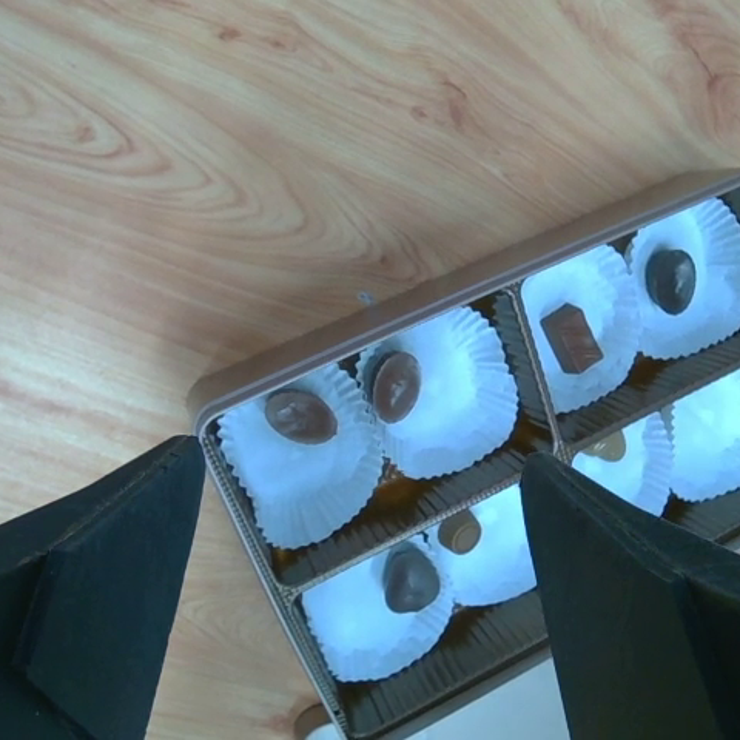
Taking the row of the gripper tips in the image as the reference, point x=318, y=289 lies above it.
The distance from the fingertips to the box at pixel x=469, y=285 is 17.3 cm.
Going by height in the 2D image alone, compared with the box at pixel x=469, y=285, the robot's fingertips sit lower.
